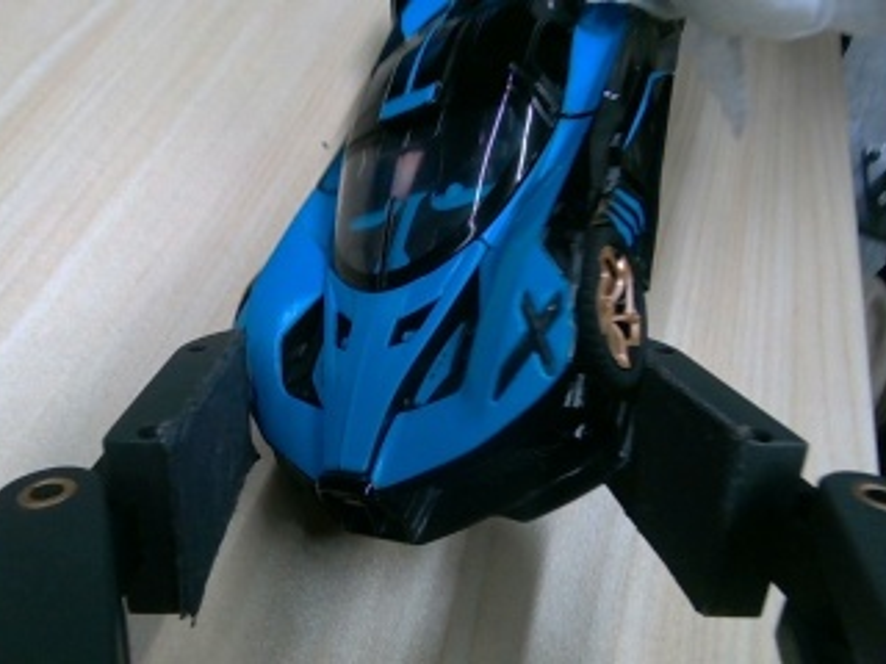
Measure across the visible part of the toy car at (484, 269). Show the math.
True span: about 5.4 cm
Edge pixels: (279, 247), (642, 286)
Span in pixels = sqrt((642 - 279)^2 + (286 - 247)^2) = 365 px
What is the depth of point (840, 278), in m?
0.16
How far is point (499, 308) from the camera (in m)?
0.08
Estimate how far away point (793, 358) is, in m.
0.14
